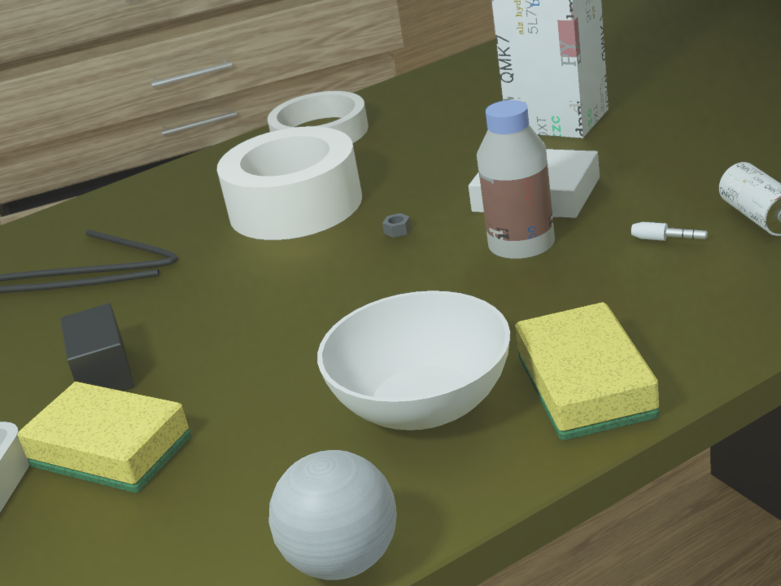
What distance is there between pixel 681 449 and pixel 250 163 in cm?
47.5

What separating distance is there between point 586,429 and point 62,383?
0.37m

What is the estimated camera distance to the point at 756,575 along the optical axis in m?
1.65

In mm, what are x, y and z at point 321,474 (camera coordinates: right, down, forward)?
(-35, 91, 602)

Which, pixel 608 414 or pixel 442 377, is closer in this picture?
pixel 608 414

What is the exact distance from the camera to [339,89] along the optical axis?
8.347ft

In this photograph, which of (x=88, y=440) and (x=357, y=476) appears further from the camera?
(x=88, y=440)

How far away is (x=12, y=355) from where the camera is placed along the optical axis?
2.888 ft

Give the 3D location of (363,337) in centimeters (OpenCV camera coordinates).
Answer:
(-1.8, 2.9, 77.4)

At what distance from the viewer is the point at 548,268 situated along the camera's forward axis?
0.87 m

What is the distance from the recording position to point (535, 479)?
2.208 ft

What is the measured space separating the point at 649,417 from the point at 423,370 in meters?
0.15

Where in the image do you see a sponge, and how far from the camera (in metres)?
(105, 436), 0.726 metres

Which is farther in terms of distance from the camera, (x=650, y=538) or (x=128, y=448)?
(x=650, y=538)

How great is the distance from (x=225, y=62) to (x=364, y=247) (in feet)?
4.79

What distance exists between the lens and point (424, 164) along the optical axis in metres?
1.05

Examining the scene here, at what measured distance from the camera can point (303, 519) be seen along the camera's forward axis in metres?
0.59

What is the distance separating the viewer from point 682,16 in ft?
4.15
